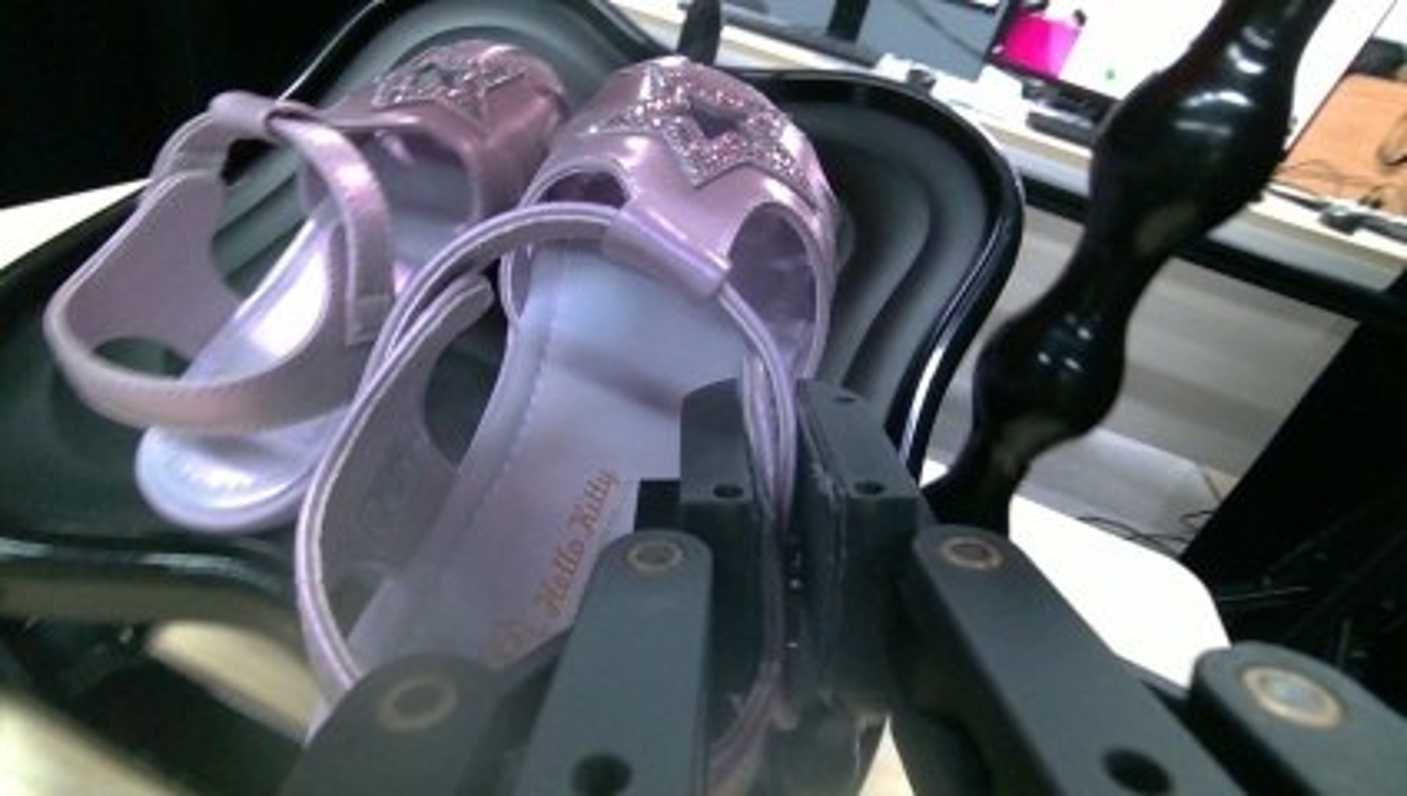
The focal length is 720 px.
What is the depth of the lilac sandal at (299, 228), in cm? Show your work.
Actual span ≈ 14.3 cm
Endpoints: (136, 459), (424, 53)
Apparent span = √((424 - 136)² + (459 - 53)²) = 498 px
Depth = focal length · actual span / apparent span = 720 · 14.3 / 498 = 20.7 cm
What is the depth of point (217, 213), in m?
0.189
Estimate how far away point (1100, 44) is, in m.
1.380
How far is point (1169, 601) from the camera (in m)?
0.423
